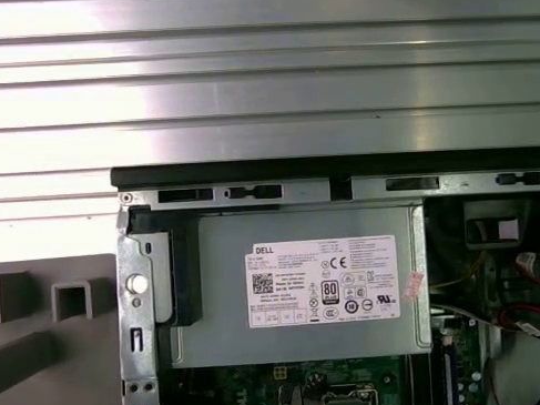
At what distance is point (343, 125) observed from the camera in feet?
1.28

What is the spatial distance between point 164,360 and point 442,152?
6.78 inches

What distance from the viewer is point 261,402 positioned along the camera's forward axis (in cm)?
35.0

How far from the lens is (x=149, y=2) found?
1.302ft

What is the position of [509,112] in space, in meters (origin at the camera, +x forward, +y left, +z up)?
(0.393, -0.215, 0.080)

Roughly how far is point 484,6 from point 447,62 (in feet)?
0.21

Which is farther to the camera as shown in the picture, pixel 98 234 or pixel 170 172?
pixel 98 234

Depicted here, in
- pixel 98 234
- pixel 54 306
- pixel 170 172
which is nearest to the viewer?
pixel 170 172

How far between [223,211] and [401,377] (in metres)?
0.23

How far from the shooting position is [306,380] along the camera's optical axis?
35.1 centimetres

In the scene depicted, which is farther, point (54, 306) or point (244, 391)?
point (244, 391)

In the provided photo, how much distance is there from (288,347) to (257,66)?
0.26 m

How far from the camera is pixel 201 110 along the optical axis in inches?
15.30

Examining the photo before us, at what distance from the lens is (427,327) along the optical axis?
21.9 cm

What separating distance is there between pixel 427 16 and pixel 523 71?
10.0 centimetres

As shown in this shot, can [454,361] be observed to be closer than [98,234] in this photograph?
Yes

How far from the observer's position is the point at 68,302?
13.42 inches

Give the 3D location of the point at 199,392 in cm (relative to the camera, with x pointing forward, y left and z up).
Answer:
(28.2, 4.7, -12.5)

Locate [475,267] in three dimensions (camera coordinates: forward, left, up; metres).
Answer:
(0.371, -0.177, -0.056)

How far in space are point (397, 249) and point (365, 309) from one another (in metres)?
0.04

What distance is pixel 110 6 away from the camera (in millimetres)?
397

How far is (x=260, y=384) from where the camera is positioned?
351 mm

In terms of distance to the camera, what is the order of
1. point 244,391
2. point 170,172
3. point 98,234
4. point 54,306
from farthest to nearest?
point 98,234 → point 244,391 → point 54,306 → point 170,172
